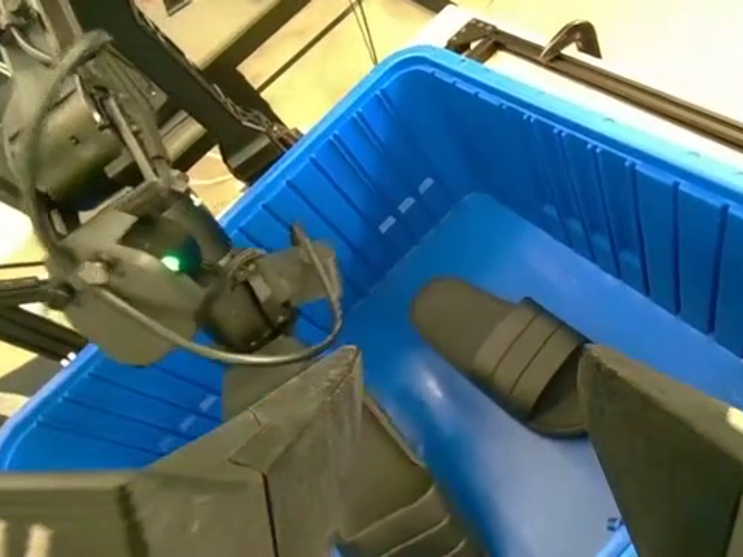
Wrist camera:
**I need the approach-axis distance from the fingertips to the black slide at <500, 339>.
1) 322 mm 2) 154 mm 3) 73 mm 4) 674 mm**
1

**Looking at the gripper, is the black slide at <500, 339> off to its left or its right?
1) right 2) left**
1

